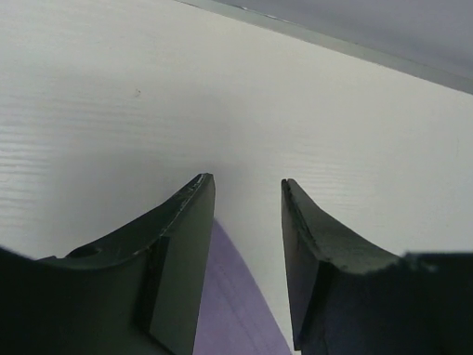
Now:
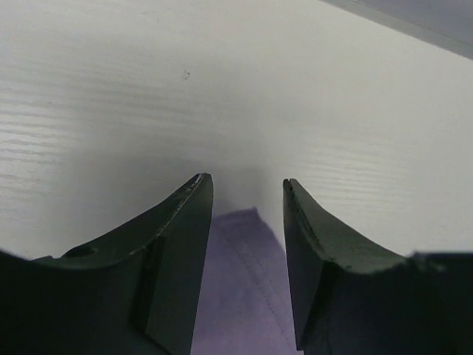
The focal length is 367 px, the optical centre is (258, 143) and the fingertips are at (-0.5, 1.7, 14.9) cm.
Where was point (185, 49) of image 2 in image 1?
[139, 72]
